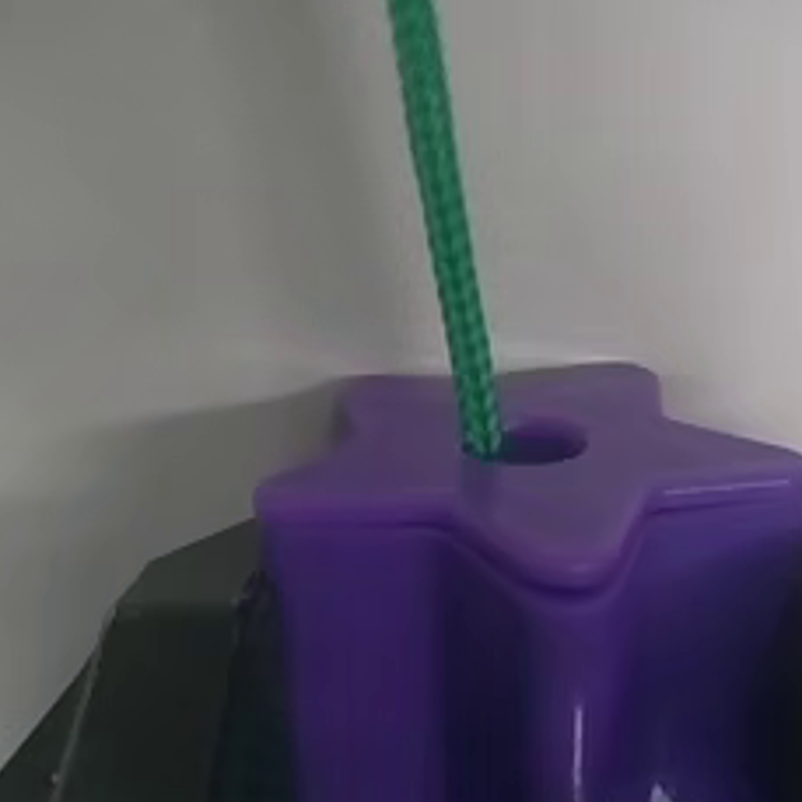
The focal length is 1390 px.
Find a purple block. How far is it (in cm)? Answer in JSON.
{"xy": [530, 632], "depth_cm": 7.5}
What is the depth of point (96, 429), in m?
0.096
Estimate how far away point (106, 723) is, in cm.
6.8
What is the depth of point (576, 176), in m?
0.090
